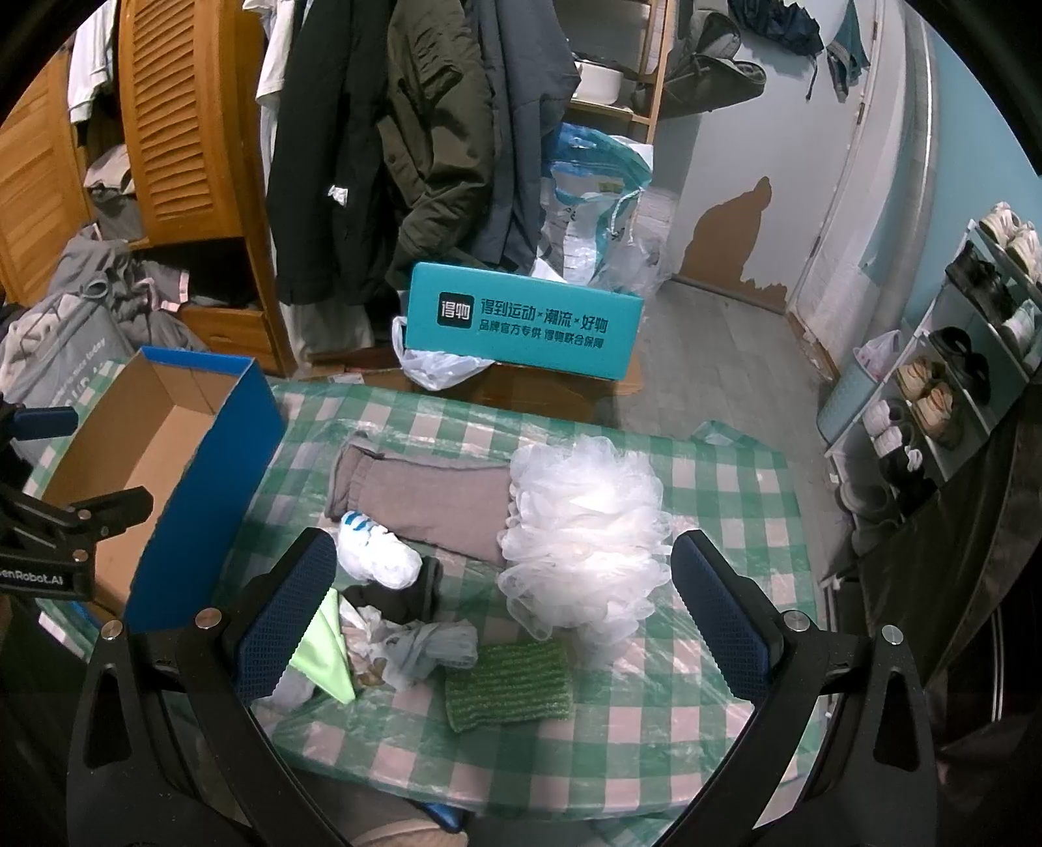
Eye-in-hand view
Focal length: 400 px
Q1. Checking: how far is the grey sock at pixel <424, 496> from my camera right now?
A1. Maybe 35.3cm.

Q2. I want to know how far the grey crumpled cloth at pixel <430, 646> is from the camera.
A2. 26.8cm.

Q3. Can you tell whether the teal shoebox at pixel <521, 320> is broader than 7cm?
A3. Yes.

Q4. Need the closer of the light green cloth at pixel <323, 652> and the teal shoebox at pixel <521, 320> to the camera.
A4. The light green cloth is closer.

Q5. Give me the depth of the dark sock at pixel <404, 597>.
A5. Approximately 28.9cm.

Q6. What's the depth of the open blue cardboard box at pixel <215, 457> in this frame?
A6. Roughly 29.8cm from the viewpoint.

